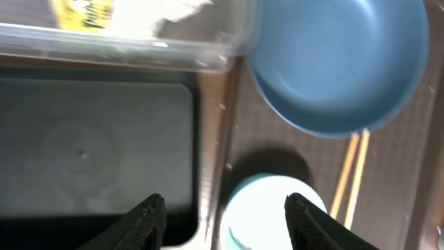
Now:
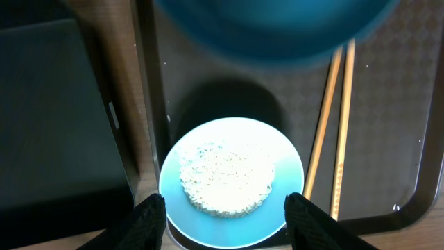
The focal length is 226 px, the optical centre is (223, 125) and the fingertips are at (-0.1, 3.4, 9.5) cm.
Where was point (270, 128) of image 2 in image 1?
[302, 184]
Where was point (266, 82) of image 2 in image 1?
[304, 154]
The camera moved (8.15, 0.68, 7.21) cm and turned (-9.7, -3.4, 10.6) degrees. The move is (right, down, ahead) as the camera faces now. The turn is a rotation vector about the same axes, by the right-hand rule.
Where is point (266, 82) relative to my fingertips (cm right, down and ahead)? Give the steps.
Match in image 1: (304, 154)
Lens distortion: small
Without the rotation = (304, 154) rotated by (9.7, 3.4, -10.6) degrees = (320, 99)
Disparity in x = 320 - 266 = 54 px
Pixels from centre = 320 - 223 = 97 px
Depth = (focal length * move right - pixels from centre * move ahead) / disparity = (226 * 8.15 - 97 * 7.21) / 54 = (1841.9 - 699.37) / 54 = 1142.53 / 54 = 21.2 cm
Right of the camera = (x - centre x) * depth / focal length = (266 - 223) * 21.2 / 226 = 4.0 cm
Down from the camera = (y - centre y) * depth / focal length = (82 - 125) * 21.2 / 226 = -4.0 cm
From the fingertips = (right, down, depth) - fingertips = (4.0, -4.0, 21.2) - (-0.1, 3.4, 9.5) = (4.1, -7.4, 11.7) cm
Would the fingertips close on that exact spot? no
